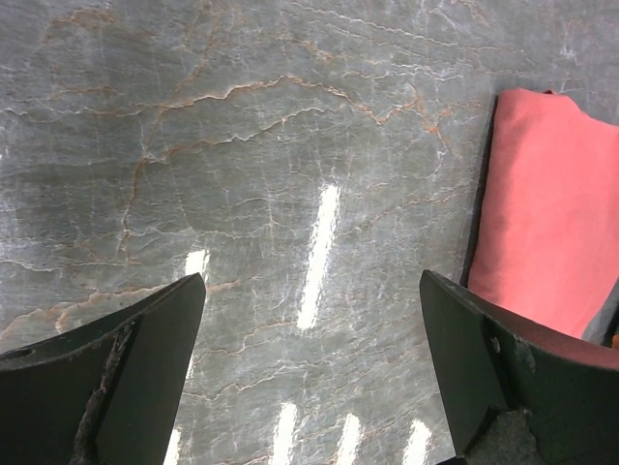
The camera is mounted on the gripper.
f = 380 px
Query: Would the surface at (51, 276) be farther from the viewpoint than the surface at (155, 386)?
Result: yes
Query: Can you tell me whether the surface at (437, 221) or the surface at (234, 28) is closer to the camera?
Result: the surface at (234, 28)
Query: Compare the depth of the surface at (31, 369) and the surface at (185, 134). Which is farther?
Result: the surface at (185, 134)
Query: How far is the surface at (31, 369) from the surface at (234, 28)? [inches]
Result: 6 inches
